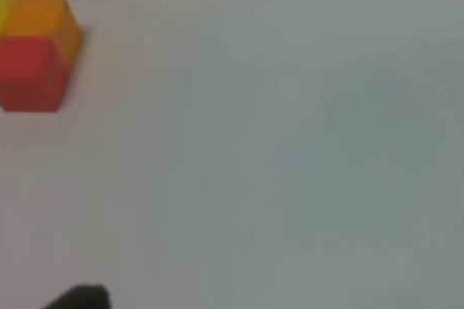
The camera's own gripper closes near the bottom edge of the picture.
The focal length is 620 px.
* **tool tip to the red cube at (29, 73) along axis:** 334 millimetres.
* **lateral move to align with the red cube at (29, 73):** 195 millimetres left.
